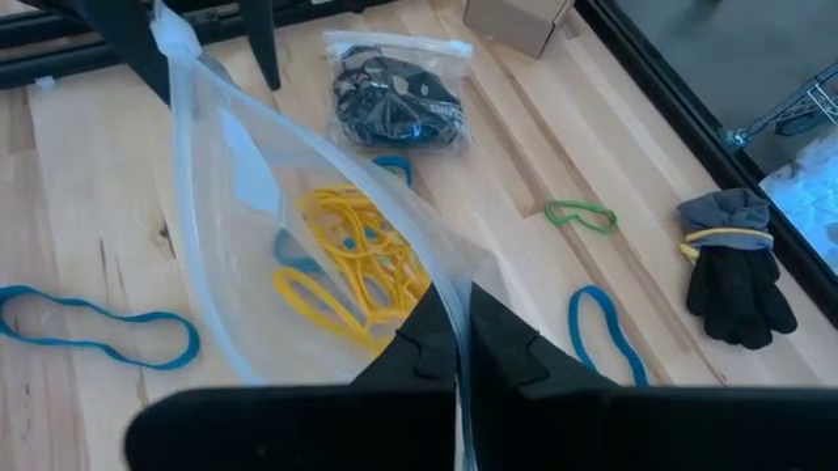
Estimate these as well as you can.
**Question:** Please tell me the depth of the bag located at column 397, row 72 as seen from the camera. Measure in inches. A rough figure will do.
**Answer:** 16 inches

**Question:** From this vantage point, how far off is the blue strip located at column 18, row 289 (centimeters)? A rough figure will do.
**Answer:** 33 centimeters

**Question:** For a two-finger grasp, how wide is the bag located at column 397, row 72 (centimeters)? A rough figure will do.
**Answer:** 13 centimeters

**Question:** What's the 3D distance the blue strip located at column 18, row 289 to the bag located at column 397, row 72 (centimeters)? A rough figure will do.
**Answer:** 37 centimeters

